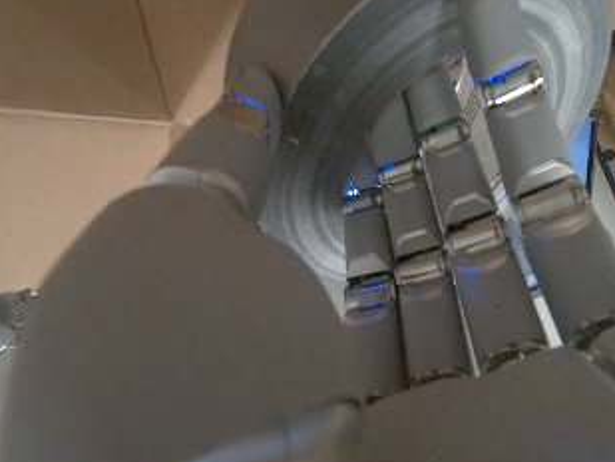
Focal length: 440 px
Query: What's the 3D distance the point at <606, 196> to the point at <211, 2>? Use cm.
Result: 190.3 cm
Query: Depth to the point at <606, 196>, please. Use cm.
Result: 171.1 cm
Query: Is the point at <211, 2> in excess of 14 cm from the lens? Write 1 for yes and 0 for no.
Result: 1
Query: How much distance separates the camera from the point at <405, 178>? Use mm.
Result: 127 mm
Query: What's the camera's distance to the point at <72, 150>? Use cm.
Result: 30.0 cm
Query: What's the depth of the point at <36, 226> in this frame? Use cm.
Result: 29.4 cm
